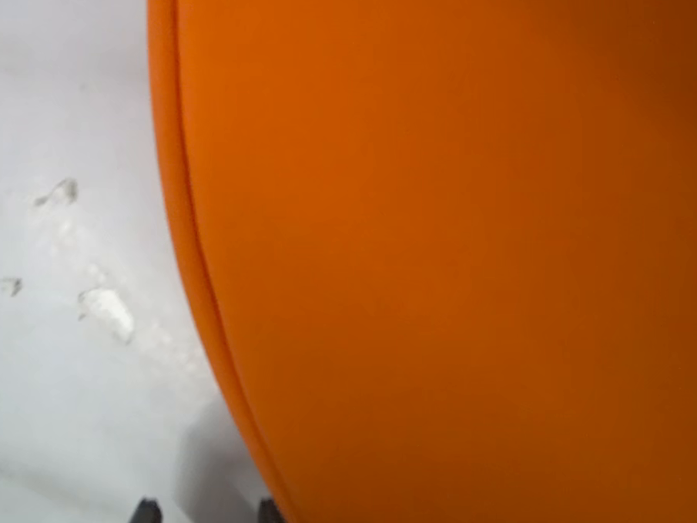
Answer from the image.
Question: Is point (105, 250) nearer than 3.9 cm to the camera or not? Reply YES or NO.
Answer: NO

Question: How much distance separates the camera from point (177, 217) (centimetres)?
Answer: 7.9 cm

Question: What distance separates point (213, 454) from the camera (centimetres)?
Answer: 9.8 cm

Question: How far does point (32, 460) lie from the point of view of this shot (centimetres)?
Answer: 10.0 cm

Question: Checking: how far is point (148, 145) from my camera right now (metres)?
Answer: 0.086 m

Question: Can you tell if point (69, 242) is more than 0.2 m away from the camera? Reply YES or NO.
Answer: NO

